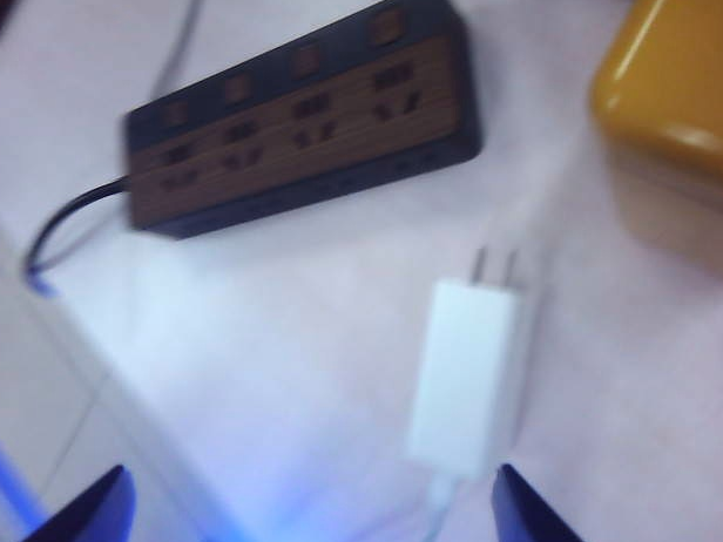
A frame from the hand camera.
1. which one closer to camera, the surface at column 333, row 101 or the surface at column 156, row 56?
The surface at column 333, row 101
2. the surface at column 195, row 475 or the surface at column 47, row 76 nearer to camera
The surface at column 195, row 475
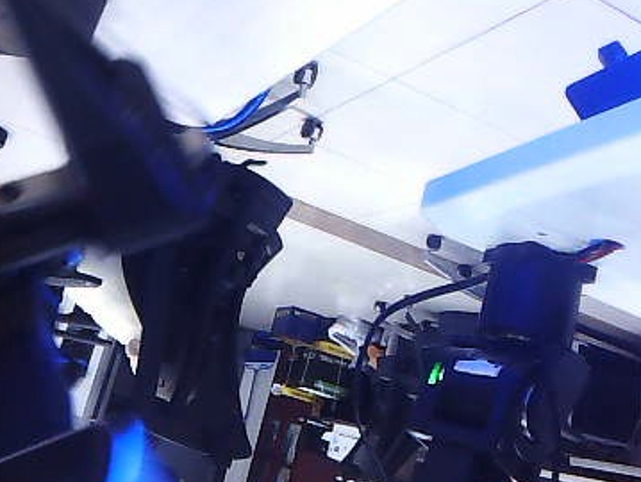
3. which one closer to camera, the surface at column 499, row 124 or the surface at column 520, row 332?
The surface at column 520, row 332
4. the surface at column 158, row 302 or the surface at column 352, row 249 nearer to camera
The surface at column 158, row 302
